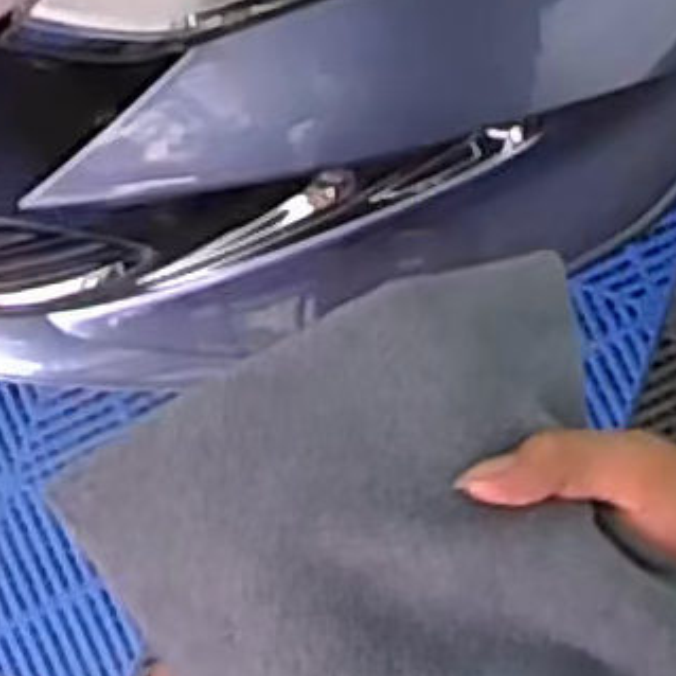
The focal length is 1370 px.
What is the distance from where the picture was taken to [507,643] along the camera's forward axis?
1.388 ft

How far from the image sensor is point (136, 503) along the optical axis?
0.460 meters

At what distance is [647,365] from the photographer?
1.389 m

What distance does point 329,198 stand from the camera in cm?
87.8

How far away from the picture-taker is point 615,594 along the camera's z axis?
406 mm

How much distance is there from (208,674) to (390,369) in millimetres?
123

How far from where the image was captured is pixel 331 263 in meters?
1.241

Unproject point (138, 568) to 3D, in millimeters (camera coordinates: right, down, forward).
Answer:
(-67, 78, 463)

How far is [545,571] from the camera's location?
0.411 meters

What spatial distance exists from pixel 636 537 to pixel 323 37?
0.656 m

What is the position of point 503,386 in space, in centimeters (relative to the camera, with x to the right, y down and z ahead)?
(5.2, 1.5, 42.8)

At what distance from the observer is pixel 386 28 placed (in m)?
0.984

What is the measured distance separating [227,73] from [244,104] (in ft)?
0.083

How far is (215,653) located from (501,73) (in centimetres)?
55.4

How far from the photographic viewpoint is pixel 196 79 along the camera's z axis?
3.313 ft

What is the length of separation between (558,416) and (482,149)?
1.507 ft

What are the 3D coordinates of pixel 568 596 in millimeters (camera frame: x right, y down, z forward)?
(70, 79, 408)
